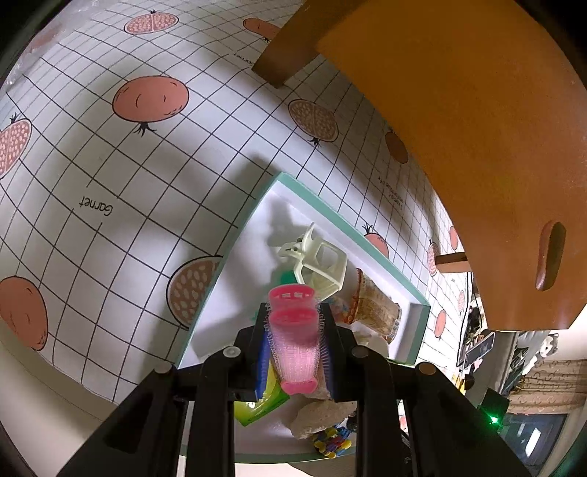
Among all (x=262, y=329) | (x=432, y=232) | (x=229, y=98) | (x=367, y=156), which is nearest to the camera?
(x=262, y=329)

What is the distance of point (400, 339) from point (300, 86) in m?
0.380

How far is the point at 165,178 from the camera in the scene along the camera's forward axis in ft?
0.484

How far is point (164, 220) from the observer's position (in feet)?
0.480

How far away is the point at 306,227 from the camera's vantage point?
20.9 centimetres

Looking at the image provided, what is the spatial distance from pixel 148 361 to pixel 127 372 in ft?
0.072

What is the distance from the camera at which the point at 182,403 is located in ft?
0.199

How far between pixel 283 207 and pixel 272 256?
0.148 feet

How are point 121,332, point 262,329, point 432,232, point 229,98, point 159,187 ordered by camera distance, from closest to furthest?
point 262,329 < point 121,332 < point 159,187 < point 229,98 < point 432,232

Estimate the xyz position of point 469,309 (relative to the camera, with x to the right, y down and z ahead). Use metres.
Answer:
(0.584, 0.191, 0.556)

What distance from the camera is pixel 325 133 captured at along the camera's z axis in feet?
0.805

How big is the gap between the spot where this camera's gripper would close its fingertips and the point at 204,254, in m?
0.080

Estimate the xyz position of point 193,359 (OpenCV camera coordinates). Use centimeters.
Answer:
(-7.5, 8.2, 14.5)

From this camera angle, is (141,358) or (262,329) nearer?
(262,329)

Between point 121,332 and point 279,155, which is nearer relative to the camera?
point 121,332

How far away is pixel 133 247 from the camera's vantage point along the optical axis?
132mm

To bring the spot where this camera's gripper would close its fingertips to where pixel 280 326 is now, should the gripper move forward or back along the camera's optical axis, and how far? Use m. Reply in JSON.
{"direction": "back", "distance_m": 0.036}

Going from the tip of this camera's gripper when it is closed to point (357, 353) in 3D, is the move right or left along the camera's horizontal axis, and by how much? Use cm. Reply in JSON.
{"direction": "right", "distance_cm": 2.5}

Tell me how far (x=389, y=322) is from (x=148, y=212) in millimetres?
260

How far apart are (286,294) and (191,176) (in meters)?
0.124

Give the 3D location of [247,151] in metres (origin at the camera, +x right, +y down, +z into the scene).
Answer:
(-0.040, -0.091, 0.188)

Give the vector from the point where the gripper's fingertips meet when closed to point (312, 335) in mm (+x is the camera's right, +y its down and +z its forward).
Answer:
(9, 4, -33)

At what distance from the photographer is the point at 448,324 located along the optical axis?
42.6 centimetres

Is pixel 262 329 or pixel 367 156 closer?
pixel 262 329

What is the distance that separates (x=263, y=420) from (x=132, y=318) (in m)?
0.147

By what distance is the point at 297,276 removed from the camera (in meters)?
0.166

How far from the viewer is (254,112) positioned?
0.635ft
